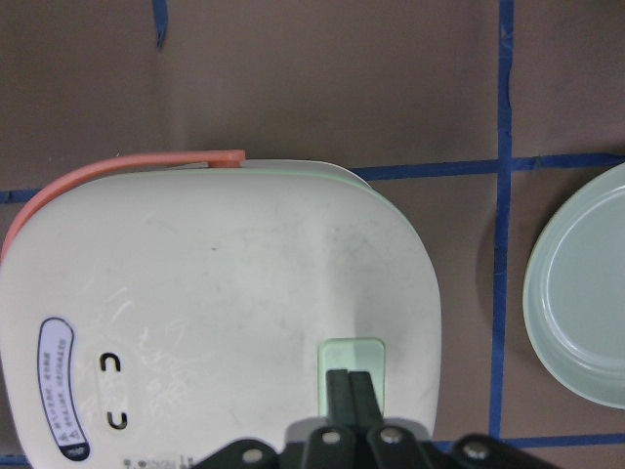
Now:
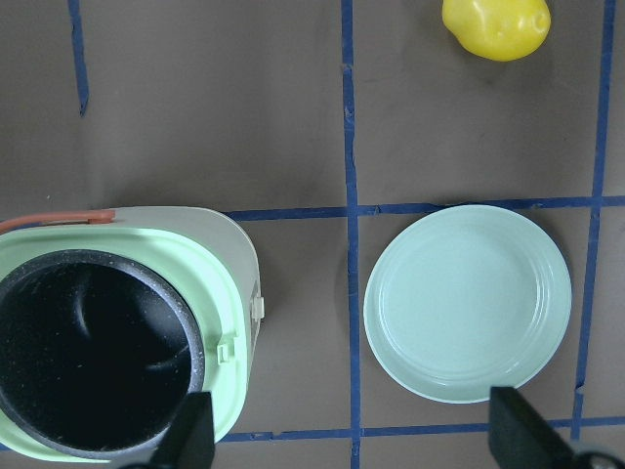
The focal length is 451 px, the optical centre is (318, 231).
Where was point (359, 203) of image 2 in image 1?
[514, 155]
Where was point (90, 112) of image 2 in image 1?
[169, 43]
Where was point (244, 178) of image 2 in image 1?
[365, 125]
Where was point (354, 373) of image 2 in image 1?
[495, 372]
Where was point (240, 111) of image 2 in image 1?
[363, 36]
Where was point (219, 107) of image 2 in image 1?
[335, 31]
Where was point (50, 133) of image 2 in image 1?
[119, 72]
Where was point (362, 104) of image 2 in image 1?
[525, 21]
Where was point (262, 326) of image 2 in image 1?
hidden
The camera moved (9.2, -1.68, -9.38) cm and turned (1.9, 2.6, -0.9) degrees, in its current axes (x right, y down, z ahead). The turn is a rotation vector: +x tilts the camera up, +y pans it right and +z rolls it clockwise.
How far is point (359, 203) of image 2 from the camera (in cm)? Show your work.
In image 1: (514, 155)
Lens distortion: small
Corrected for the turn = (514, 155) rotated by (-1.9, -2.6, 0.9) degrees = (490, 174)
Disparity in x = 490 − 359 = 131 px
Pixels from centre = 490 − 318 = 172 px
Depth = (focal length × move right − pixels from centre × move ahead) ÷ disparity = (451 × 9.2 − 172 × (-9.38)) ÷ 131 = (4149.2 − (-1613.36)) ÷ 131 = 5762.56 ÷ 131 = 44.0 cm
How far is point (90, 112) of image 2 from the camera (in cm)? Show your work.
In image 1: (169, 43)
Lens distortion: small
Corrected for the turn = (169, 43) rotated by (-1.9, -2.6, 0.9) degrees = (151, 55)
Disparity in x = 151 − 90 = 61 px
Pixels from centre = 151 − 318 = -167 px
Depth = (focal length × move right − pixels from centre × move ahead) ÷ disparity = (451 × 9.2 − (-167) × (-9.38)) ÷ 61 = (4149.2 − 1566.46) ÷ 61 = 2582.74 ÷ 61 = 42.3 cm
